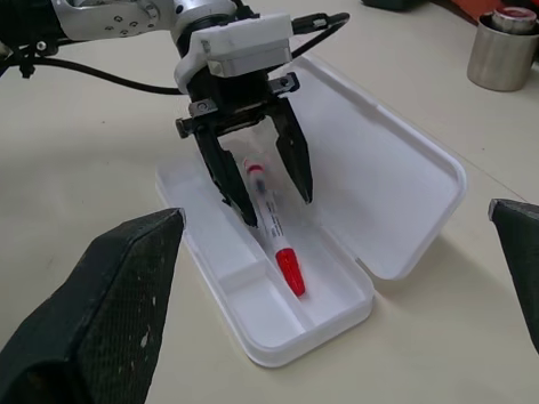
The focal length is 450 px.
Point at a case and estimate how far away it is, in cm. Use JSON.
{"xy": [388, 187], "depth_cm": 30.5}
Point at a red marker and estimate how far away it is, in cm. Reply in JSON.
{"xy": [287, 261], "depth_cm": 30.7}
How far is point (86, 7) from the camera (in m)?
0.289
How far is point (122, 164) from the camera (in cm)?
40.1
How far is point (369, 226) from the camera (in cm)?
31.3
